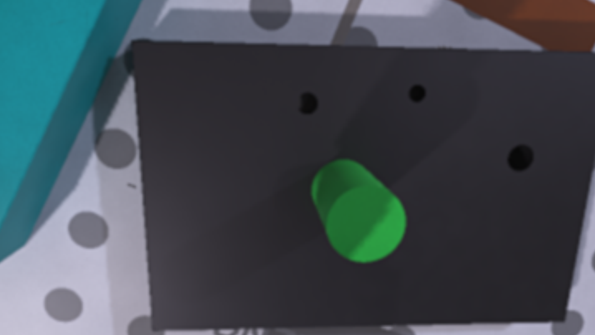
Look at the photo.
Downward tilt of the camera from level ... 79 degrees
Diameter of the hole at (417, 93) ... 0.6 cm
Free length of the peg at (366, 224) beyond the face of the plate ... 4.0 cm
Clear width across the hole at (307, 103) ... 0.7 cm
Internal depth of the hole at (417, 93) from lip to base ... 1.0 cm
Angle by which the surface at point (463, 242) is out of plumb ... 90 degrees
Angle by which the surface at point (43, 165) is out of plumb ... 0 degrees
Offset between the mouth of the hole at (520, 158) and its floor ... 1.3 cm
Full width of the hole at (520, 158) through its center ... 0.9 cm
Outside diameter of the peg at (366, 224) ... 2.1 cm
